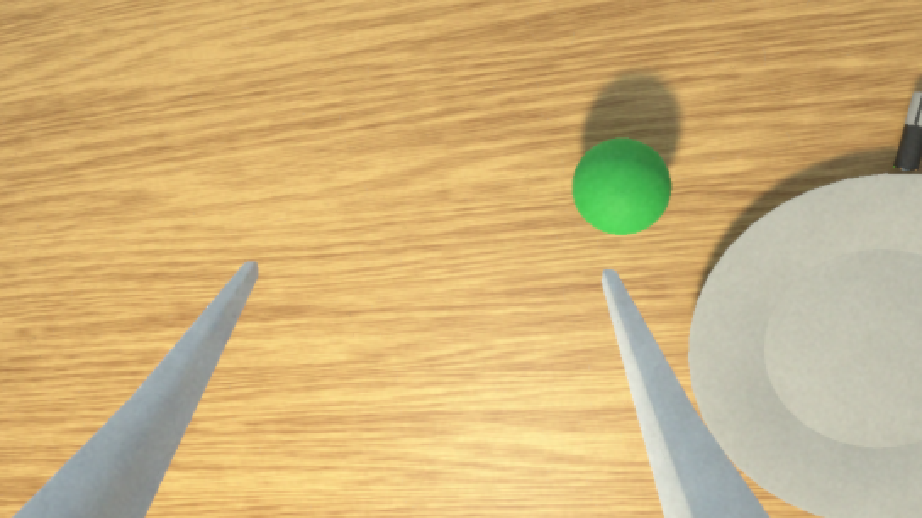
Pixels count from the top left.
Side offset from my fingertips to the ball? (in centimeters)
10.6 centimeters to the right
Robot, how far forward along the gripper's axis is the plate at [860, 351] from your fingertips? (in centimeters)
24.5 centimeters
For the tool to point directly at the plate, does it move up or down in the camera picture?
Down
Fingertips to the battery: how far? (in centimeters)
41.0 centimeters
if the hand moves 40 centimeters straight ahead, does it still fall short of the ball
No
What's the along-axis gap between the gripper tips and pixel [824, 36]? (in centimeters)
31.4 centimeters
Do you know how far the fingertips are from pixel [429, 134]? (in centimeters)
35.4 centimeters
Estimate the left/right move needed to align the gripper with the plate. (in centimeters)
28.7 centimeters to the right
